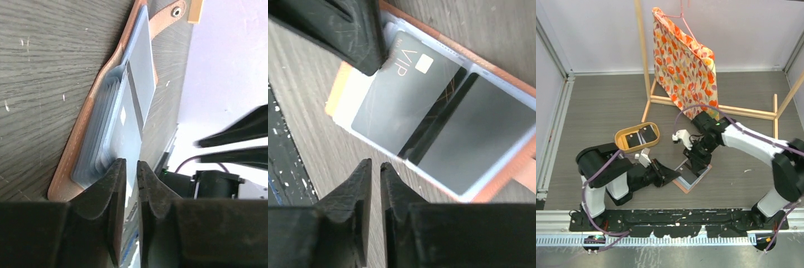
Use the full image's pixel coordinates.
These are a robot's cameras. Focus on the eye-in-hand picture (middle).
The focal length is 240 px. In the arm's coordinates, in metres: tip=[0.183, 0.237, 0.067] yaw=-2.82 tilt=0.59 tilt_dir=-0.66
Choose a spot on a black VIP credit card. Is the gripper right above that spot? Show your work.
Black VIP credit card: at (397, 106)
Spot straight below the gripper: (397, 138)
Gap right in the picture ≈ 0.000 m
Gap up in the picture ≈ 0.026 m
Picture right, in the arm's axes = (cos(yaw), sin(yaw)) = (cos(-2.82), sin(-2.82)) = (-0.949, -0.316)
Picture up, in the arm's axes = (-sin(yaw), cos(yaw)) = (0.316, -0.949)
Move = gap right × picture right + gap up × picture up = 0.000 × (-0.949, -0.316) + 0.026 × (0.316, -0.949) = (0.008, -0.025) m
Target = tip + move = (0.183, 0.237) + (0.008, -0.025) = (0.191, 0.212) m
Length of the move = √(0.008² + (-0.025)²) = 0.026 m
Lined up (within 0.02 m)? 0.026 ≥ 0.02, so no
